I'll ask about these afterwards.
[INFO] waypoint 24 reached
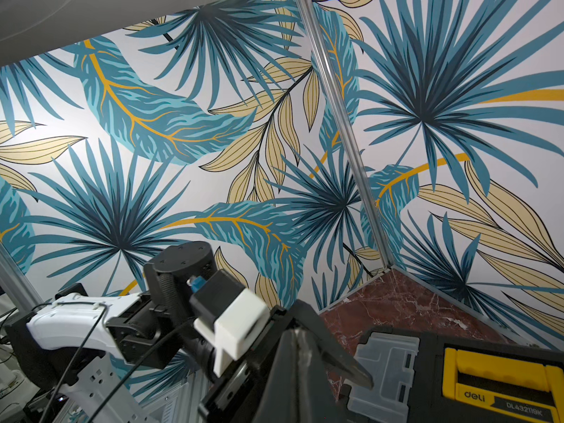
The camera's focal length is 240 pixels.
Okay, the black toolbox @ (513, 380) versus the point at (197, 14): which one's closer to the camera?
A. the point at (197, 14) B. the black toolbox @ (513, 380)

B. the black toolbox @ (513, 380)

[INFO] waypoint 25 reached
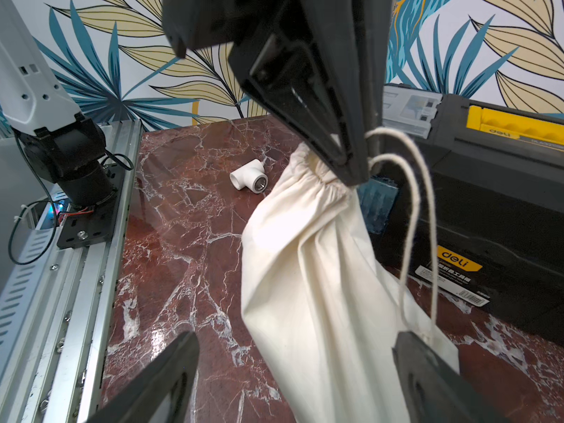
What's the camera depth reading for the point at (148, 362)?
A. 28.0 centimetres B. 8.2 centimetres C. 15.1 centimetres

A. 28.0 centimetres

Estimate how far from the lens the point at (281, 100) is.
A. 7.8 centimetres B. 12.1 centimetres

B. 12.1 centimetres

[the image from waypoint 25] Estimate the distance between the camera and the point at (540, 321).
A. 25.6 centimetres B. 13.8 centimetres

A. 25.6 centimetres

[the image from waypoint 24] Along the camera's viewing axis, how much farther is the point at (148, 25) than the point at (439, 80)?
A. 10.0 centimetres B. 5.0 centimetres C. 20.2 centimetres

C. 20.2 centimetres

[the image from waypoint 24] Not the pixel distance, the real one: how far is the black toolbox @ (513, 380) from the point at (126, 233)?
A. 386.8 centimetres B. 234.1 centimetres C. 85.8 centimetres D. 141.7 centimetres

C. 85.8 centimetres

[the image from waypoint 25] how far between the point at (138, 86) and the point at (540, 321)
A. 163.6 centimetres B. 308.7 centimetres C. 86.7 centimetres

C. 86.7 centimetres

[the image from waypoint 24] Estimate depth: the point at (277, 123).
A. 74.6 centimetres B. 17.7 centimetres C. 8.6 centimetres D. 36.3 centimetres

A. 74.6 centimetres

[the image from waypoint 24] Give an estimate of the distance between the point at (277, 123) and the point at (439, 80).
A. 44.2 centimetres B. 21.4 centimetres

A. 44.2 centimetres

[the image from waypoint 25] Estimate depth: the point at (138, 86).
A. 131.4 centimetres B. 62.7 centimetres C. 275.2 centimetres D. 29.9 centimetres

B. 62.7 centimetres

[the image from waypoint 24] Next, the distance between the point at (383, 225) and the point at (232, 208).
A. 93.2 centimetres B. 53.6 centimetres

B. 53.6 centimetres

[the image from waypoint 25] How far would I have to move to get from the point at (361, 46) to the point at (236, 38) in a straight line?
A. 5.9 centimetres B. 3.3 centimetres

A. 5.9 centimetres

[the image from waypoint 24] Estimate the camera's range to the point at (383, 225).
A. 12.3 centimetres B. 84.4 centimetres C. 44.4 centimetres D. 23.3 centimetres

B. 84.4 centimetres

